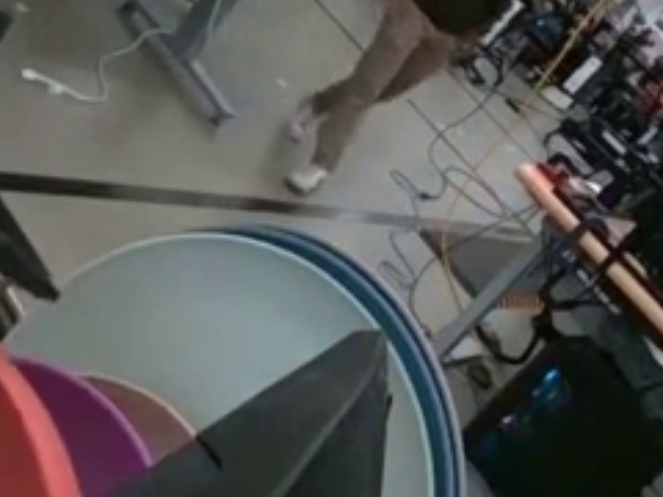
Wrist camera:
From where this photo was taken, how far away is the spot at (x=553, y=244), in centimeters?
265.8 cm

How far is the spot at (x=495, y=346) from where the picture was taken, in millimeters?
3256 mm

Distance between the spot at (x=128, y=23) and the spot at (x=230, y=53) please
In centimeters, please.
53.5 cm

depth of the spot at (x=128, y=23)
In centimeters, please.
345.9 cm

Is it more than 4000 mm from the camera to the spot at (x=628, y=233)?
no

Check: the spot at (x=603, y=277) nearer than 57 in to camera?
no

